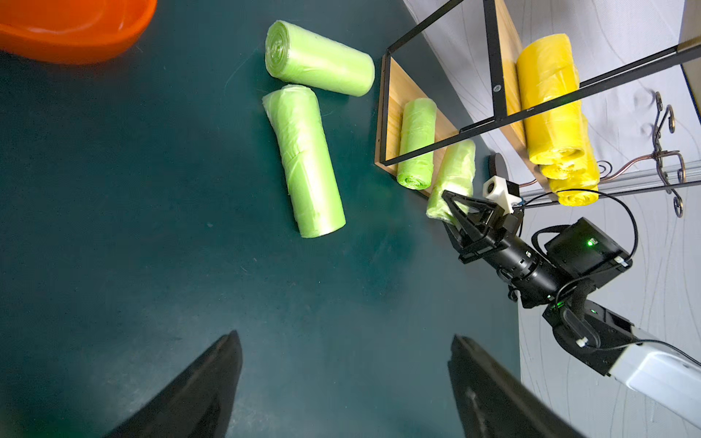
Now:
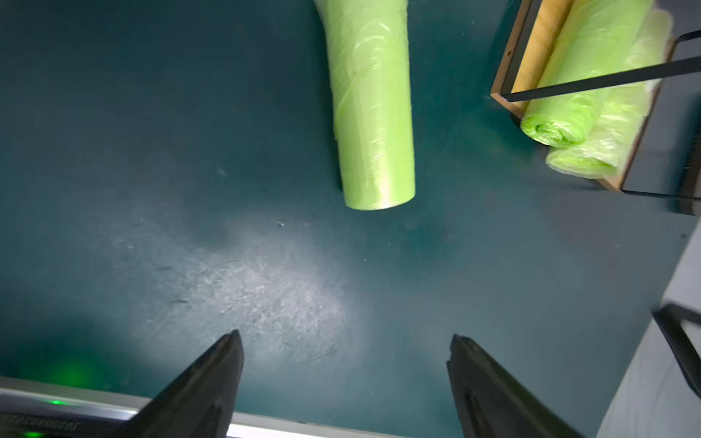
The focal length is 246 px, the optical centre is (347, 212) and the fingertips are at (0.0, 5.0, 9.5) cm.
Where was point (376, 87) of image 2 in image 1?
[313, 159]
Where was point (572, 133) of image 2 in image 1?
[423, 180]
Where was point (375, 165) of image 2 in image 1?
[319, 205]
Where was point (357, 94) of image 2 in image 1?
[302, 163]
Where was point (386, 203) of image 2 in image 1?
[329, 229]
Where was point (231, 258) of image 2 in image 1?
[219, 291]
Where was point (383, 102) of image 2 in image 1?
[318, 167]
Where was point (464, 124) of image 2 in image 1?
[364, 181]
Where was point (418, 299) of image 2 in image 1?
[364, 310]
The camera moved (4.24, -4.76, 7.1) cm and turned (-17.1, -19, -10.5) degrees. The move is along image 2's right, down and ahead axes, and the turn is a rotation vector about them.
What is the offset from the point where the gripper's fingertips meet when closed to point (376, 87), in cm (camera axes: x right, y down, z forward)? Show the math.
In image 1: (313, 159)
Lens distortion: small
Without the rotation = (313, 159) rotated by (17.1, 19, 10.5) degrees = (416, 74)
Shift in x = 416 - 376 = 40 px
Pixels from centre = 416 - 347 = 69 px
Depth = (focal length * move right - pixels from centre * move ahead) / shift = (246 * 4.24 - 69 * 7.1) / 40 = (1043.04 - 489.9) / 40 = 553.14 / 40 = 13.8 cm
Right of the camera ~ 1.7 cm
Down from the camera ~ -6.6 cm
From the fingertips = (right, down, depth) - fingertips = (1.7, -6.6, 13.8) - (0.0, 5.0, 9.5) = (1.7, -11.6, 4.3) cm
Is that point where the fingertips would close? no
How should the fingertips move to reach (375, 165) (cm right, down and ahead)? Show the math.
In image 1: (319, 205)
Lens distortion: small
Without the rotation = (319, 205) rotated by (17.1, 19, 10.5) degrees = (412, 130)
Shift in x = 412 - 375 = 37 px
Pixels from centre = 412 - 347 = 65 px
Depth = (focal length * move right - pixels from centre * move ahead) / shift = (246 * 4.24 - 65 * 7.1) / 37 = (1043.04 - 461.5) / 37 = 581.54 / 37 = 15.7 cm
Right of the camera ~ 1.8 cm
Down from the camera ~ -2.8 cm
From the fingertips = (right, down, depth) - fingertips = (1.8, -2.8, 15.7) - (0.0, 5.0, 9.5) = (1.8, -7.8, 6.2) cm
Is that point where the fingertips would close? no
